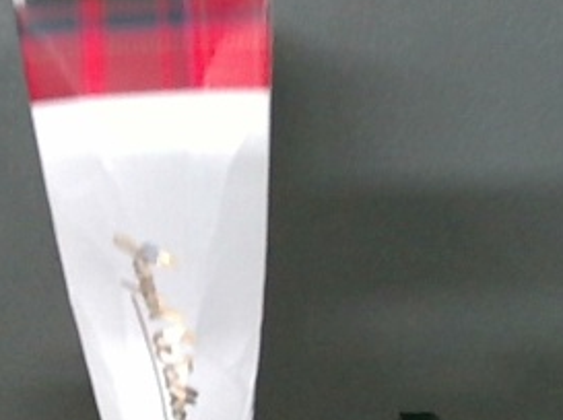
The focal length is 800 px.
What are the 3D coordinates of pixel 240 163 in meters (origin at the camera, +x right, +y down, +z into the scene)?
(-0.006, -0.007, 0.121)

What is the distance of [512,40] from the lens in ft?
0.746

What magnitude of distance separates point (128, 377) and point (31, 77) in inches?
1.90

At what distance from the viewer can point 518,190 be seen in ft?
0.771

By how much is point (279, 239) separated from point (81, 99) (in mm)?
123

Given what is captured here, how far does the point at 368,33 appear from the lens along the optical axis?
8.82 inches

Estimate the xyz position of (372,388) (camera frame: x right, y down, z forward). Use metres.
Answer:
(0.026, 0.052, 0.242)

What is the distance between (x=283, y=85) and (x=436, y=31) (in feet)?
0.148

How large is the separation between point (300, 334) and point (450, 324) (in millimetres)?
44

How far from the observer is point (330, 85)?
0.226 meters

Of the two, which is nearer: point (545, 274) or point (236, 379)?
point (236, 379)

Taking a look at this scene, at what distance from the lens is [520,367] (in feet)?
0.801

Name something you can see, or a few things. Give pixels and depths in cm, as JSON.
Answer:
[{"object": "box", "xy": [155, 260], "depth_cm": 11.9}]

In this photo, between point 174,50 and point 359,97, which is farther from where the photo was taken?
point 359,97

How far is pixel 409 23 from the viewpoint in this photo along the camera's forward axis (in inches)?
8.84

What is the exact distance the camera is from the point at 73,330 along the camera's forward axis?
0.233m

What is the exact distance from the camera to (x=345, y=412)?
0.243m
